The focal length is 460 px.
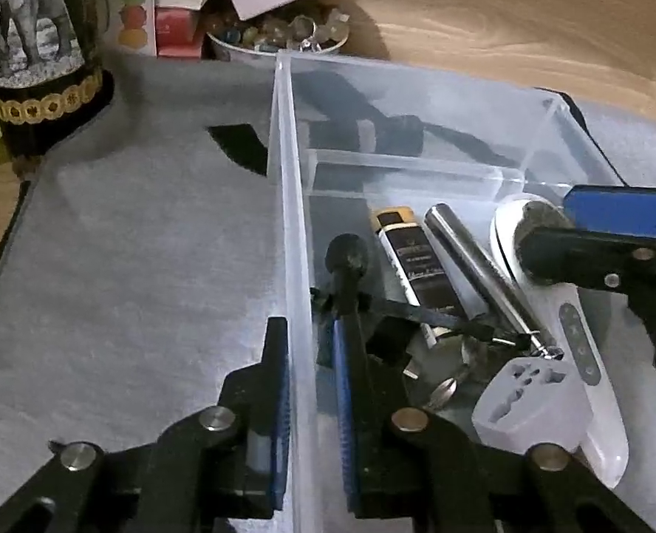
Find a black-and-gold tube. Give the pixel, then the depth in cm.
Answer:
(408, 250), 21.4 cm

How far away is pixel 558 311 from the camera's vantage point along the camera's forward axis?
0.624 feet

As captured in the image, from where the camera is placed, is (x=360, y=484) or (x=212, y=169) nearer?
(x=360, y=484)

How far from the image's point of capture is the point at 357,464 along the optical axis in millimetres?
74

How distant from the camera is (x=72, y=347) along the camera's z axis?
0.166m

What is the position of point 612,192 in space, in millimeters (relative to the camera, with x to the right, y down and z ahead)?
(111, -26, 149)

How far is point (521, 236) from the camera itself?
20.4 centimetres

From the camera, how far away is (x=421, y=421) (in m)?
0.080

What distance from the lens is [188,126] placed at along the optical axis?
26.2 centimetres

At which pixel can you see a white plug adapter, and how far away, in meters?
(530,401), 0.142 meters

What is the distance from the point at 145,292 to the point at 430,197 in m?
0.165

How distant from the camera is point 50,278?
18.4 cm

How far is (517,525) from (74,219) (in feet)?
0.739

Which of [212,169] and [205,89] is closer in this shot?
[212,169]

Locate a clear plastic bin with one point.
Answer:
(294, 213)

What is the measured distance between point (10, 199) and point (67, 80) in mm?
88

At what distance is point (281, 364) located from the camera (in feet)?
0.324

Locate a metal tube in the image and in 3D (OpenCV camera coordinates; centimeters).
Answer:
(479,272), at (6.9, 0.4, 20.0)

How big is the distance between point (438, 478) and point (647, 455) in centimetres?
18.7

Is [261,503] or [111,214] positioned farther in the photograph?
[111,214]

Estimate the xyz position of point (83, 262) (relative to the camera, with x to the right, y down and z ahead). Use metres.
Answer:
(-0.116, 0.000, 0.193)
